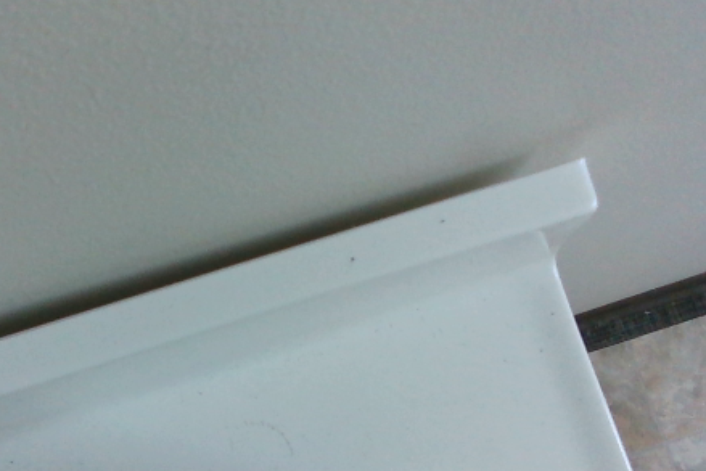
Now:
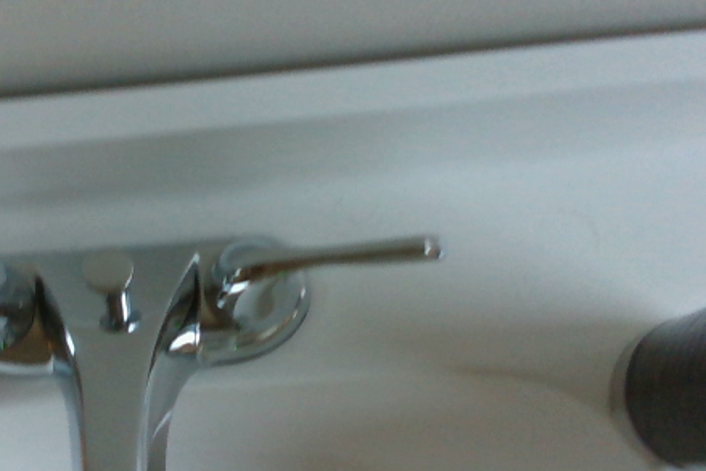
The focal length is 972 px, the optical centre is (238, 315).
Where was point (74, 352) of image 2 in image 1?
out of view
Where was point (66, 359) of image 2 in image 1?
out of view
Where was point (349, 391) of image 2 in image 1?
out of view
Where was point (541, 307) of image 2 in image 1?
out of view
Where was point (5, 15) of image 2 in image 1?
out of view
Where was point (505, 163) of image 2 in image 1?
[179, 386]
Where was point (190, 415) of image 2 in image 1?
out of view
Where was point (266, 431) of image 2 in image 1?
out of view
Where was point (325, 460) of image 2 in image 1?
out of view
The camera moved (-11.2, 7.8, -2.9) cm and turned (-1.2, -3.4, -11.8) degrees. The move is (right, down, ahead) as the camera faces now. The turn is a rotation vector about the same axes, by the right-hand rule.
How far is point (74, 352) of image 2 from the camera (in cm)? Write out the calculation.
In image 1: out of view, so can't triangulate
Depth by eye ≈ 33.6 cm
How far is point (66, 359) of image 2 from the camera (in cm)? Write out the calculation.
In image 1: out of view, so can't triangulate
Depth by eye ≈ 34.5 cm
